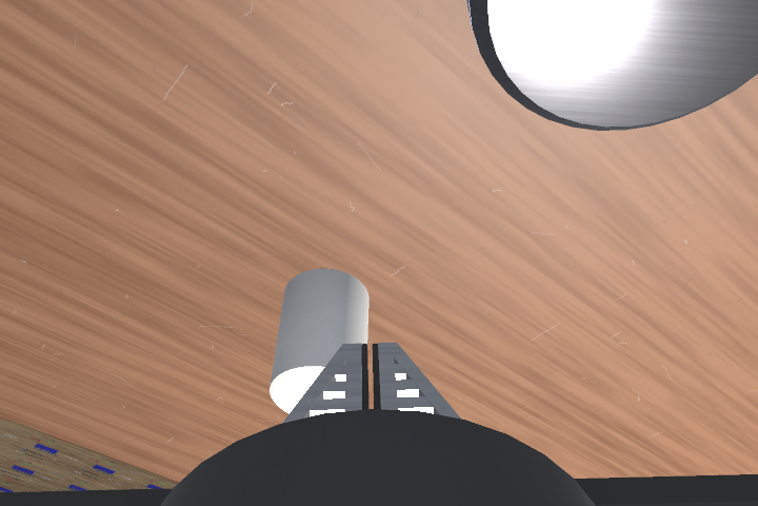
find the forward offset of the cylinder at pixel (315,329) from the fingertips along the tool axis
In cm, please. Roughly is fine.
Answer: Roughly 9 centimeters.
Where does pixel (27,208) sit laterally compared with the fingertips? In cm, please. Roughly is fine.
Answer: Left by 13 centimeters.
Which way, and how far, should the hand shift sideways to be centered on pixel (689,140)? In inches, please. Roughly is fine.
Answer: Right by 4 inches.
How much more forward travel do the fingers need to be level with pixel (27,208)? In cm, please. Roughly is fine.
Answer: Roughly 12 centimeters.
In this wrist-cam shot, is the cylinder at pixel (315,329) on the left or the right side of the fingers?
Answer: Left.
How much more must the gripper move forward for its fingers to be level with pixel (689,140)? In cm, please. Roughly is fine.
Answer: Roughly 10 centimeters.
